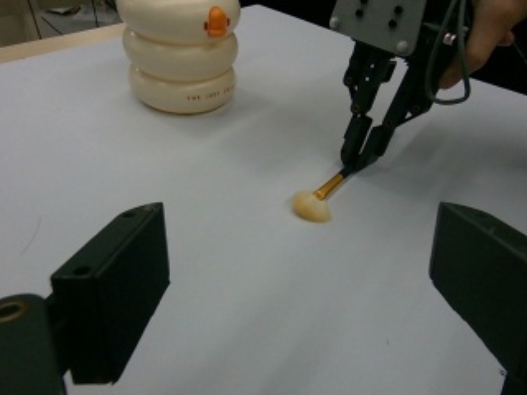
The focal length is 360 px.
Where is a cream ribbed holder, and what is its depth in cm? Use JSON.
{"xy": [180, 41], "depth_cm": 28.5}
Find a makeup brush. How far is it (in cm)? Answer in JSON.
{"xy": [312, 209], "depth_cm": 25.6}
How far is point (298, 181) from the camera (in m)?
0.29
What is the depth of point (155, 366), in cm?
17.1
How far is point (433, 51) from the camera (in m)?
0.23
